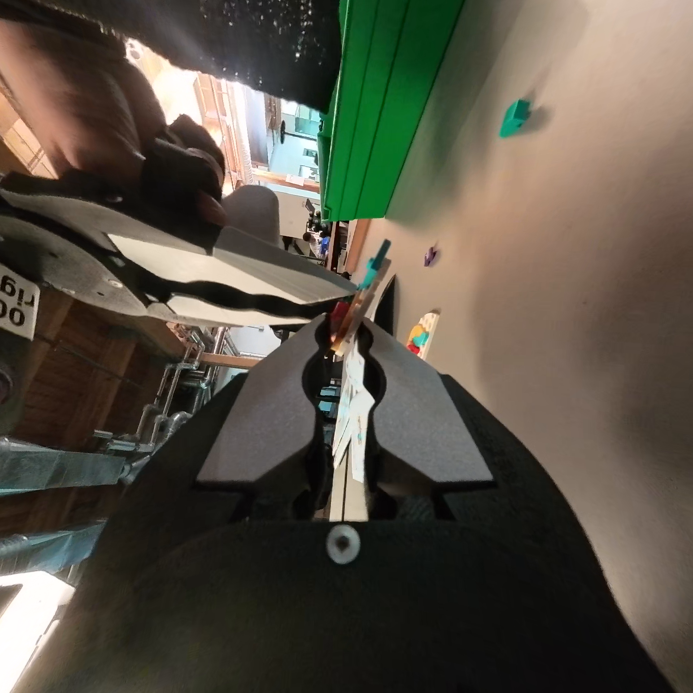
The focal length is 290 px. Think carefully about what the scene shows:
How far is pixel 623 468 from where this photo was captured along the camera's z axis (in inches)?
3.19

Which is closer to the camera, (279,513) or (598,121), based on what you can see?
(279,513)

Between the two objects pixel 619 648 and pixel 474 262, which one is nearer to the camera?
pixel 619 648

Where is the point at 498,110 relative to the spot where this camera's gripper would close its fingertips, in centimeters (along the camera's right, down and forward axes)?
(9.1, -12.6, 2.2)

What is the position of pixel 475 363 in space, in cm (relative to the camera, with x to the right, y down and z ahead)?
(7.1, 0.9, 16.0)

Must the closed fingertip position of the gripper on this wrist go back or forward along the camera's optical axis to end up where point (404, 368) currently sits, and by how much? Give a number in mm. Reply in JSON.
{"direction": "back", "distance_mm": 54}

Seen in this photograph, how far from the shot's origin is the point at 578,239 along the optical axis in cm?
10.6

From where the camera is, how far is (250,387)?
3.51 inches

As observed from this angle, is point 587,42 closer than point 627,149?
No

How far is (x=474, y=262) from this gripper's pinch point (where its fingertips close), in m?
0.089

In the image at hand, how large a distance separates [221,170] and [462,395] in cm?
17.9

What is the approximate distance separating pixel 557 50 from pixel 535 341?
13.3 centimetres

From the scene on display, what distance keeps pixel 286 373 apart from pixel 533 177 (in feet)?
0.471

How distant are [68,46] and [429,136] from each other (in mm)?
288

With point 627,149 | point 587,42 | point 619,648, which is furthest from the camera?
point 587,42

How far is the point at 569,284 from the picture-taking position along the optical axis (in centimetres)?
10.8

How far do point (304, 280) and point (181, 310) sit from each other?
0.084m

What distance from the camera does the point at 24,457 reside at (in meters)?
2.282

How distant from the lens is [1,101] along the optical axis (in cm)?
203.6

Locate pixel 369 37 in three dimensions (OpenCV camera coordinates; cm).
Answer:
(2.1, -28.1, 26.4)

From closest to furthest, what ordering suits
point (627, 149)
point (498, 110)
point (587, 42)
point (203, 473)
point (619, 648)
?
point (619, 648) < point (203, 473) < point (627, 149) < point (587, 42) < point (498, 110)

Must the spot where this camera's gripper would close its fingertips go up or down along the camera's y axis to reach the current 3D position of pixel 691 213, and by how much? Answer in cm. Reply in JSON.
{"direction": "up", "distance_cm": 1.9}

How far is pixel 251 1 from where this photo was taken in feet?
0.300

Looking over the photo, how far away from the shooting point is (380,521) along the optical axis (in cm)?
5.4

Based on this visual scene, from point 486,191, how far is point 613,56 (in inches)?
2.85

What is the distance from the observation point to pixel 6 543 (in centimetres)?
222.2

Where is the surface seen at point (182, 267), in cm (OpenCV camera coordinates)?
(-7.1, -3.4, 12.6)
